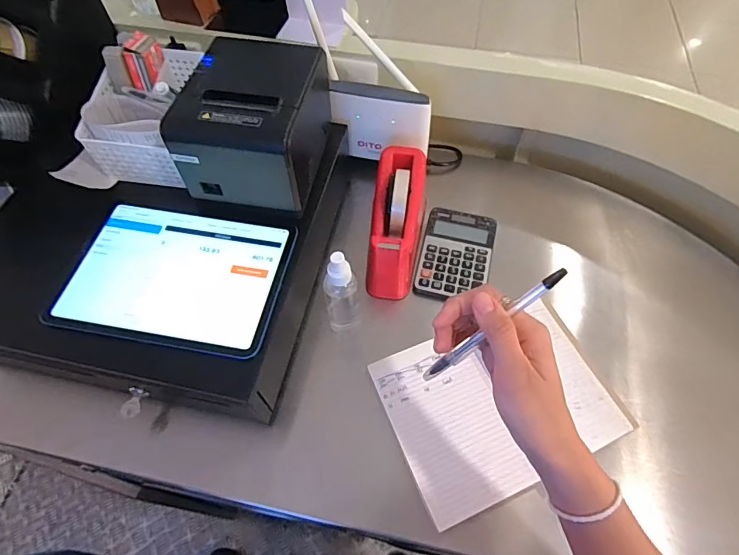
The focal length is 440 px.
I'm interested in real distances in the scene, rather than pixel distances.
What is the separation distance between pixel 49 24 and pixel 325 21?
0.38 metres

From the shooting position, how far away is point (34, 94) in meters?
0.59

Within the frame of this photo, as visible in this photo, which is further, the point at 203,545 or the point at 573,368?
the point at 203,545

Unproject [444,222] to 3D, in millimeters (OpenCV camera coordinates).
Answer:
(114, -84, 663)

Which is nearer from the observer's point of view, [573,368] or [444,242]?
[573,368]

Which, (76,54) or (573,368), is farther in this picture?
(76,54)

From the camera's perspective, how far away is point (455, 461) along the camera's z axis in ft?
1.69

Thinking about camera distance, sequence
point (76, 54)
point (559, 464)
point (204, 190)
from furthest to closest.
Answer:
point (76, 54) → point (204, 190) → point (559, 464)

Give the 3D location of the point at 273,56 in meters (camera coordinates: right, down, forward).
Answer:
(-0.131, -0.300, 0.580)

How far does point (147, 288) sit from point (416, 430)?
59.8 centimetres

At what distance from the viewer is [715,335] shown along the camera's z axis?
613 mm

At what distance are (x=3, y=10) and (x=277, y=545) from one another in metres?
1.24

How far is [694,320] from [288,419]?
24.14 inches

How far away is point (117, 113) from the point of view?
21.85 inches

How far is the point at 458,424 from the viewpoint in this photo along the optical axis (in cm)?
53.5

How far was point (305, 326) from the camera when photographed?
622mm

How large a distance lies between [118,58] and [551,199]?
0.66m

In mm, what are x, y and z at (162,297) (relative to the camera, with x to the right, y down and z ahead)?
(-401, 38, 855)

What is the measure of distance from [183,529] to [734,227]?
140.8 cm

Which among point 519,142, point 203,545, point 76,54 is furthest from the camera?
point 203,545

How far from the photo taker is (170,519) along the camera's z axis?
48.11 inches

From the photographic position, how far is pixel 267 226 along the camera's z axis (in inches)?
21.33

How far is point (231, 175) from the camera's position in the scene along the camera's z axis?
50.6 cm
